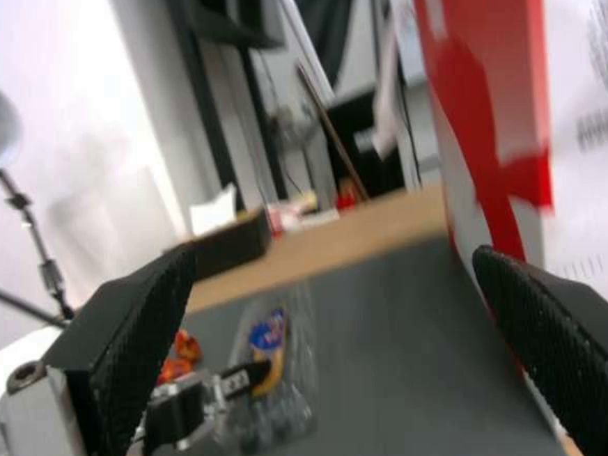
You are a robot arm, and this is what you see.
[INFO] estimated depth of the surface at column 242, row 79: 51.2 inches
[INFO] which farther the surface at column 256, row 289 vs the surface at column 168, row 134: the surface at column 168, row 134
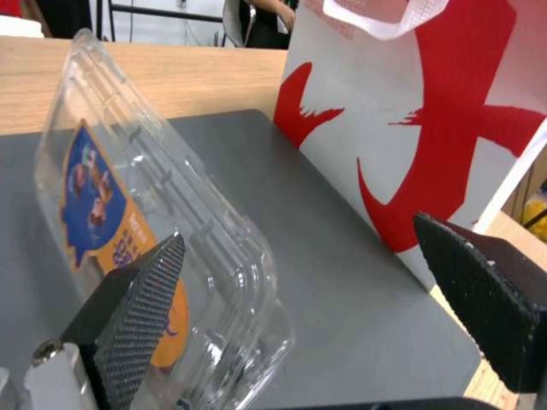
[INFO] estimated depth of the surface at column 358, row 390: 8.2 inches
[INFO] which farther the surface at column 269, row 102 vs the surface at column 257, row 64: the surface at column 257, row 64
